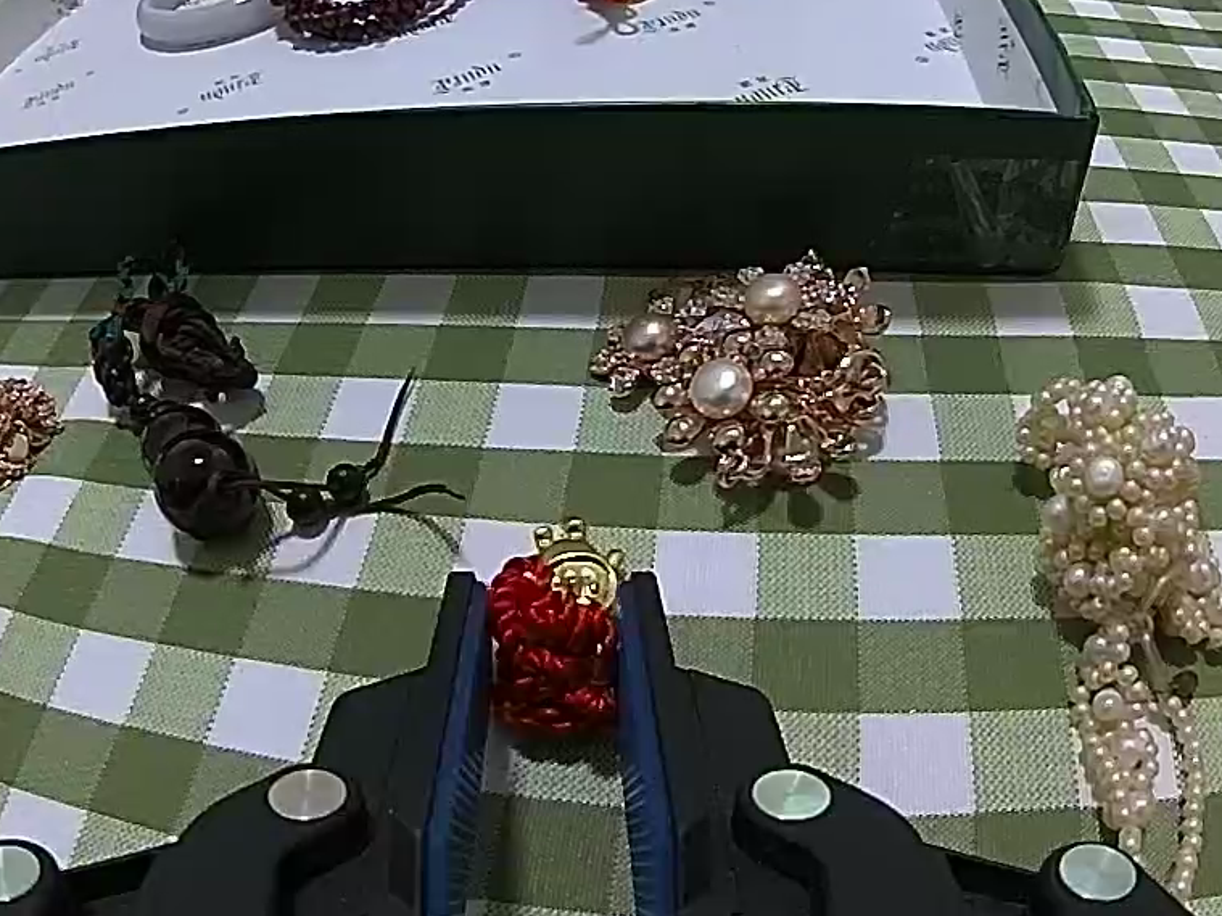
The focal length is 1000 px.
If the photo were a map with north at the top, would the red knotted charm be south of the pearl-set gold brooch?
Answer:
yes
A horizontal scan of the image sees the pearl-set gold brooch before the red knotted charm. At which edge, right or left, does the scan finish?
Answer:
left
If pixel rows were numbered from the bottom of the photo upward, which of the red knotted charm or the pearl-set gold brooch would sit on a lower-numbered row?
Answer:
the red knotted charm
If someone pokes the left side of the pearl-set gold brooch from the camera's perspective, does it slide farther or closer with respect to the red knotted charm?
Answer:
farther
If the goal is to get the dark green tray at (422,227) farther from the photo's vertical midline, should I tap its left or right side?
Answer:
right
